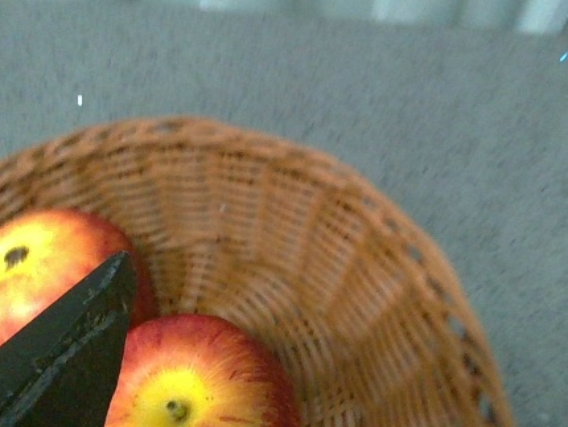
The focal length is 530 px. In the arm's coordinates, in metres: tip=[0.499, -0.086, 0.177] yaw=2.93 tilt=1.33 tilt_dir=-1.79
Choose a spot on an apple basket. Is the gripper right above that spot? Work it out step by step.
Apple basket: pixel (258, 233)
Spot straight below the gripper: (311, 418)
Offset right in the picture ≈ -0.021 m
Offset up in the picture ≈ 0.093 m
Picture right, in the arm's axes = (cos(yaw), sin(yaw)) = (cos(2.93), sin(2.93)) = (-0.978, 0.210)
Picture up, in the arm's axes = (-sin(yaw), cos(yaw)) = (-0.210, -0.978)
Move = offset right * picture right + offset up * picture up = -0.021 * (-0.978, 0.210) + 0.093 * (-0.210, -0.978) = (0.001, -0.095) m
Goal = tip + move = (0.499, -0.086) + (0.001, -0.095) = (0.500, -0.181) m
Distance to move = sqrt(0.001^2 + (-0.095)^2) = 0.095 m
Lined up (within 0.02 m)? 0.095 >= 0.02, so no
